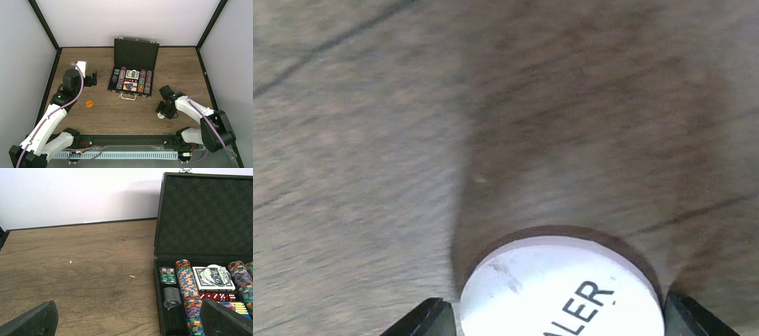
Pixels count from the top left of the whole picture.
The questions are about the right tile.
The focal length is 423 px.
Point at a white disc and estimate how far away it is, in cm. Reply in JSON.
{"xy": [562, 318], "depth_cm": 9.3}
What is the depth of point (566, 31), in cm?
7.1
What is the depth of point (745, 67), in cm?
6.9
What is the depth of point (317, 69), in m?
0.079
